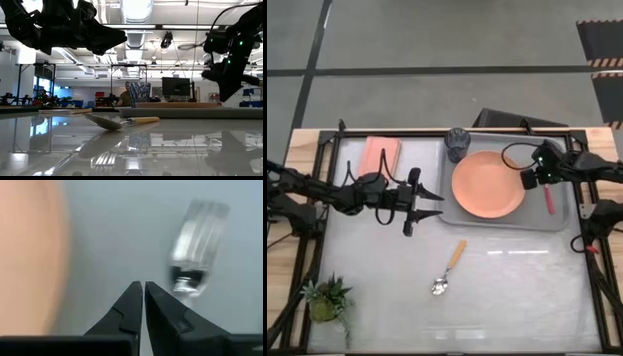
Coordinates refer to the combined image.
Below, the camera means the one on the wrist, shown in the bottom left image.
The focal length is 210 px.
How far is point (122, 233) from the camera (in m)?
0.166
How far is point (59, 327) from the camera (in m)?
0.157
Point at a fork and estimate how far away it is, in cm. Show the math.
Position in the image: (196, 248)
Endpoints: (175, 243), (215, 258)
Apparent size = √((215 - 175)² + (258 - 243)²) = 43 px
Real size ≈ 3.3 cm
Depth = focal length · real size / apparent size = 210 · 3.3 / 43 = 16.1 cm
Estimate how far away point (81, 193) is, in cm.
17.0
